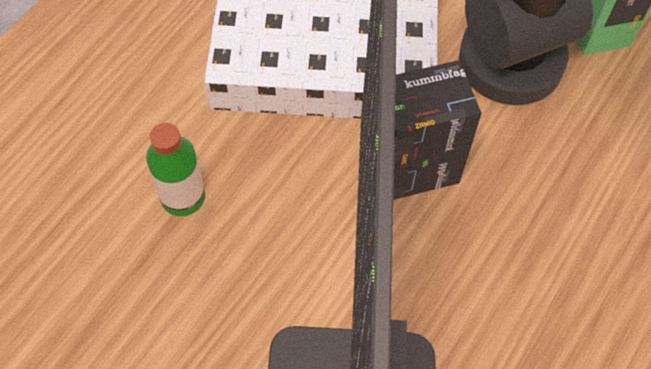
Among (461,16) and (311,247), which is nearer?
(311,247)

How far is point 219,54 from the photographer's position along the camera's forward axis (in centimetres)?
99.4

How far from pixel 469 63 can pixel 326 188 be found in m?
0.229

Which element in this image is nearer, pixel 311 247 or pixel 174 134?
pixel 174 134

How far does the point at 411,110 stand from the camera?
2.793 ft

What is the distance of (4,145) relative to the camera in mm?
1000

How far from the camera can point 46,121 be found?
3.332 feet

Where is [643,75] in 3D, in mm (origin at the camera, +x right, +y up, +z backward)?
(390, 133, -1056)

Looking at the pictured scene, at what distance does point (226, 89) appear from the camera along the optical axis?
3.233ft

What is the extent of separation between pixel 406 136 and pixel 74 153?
39.7 cm

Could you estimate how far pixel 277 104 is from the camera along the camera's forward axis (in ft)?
3.303

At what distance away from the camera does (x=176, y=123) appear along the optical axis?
1017 millimetres

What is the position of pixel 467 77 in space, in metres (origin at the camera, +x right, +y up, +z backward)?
(0.171, 0.129, -1.037)

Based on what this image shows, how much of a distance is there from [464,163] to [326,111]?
0.586 feet

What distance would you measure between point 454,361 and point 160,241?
0.340m

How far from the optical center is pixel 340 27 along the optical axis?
1.014m

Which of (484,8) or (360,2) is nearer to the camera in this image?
(484,8)
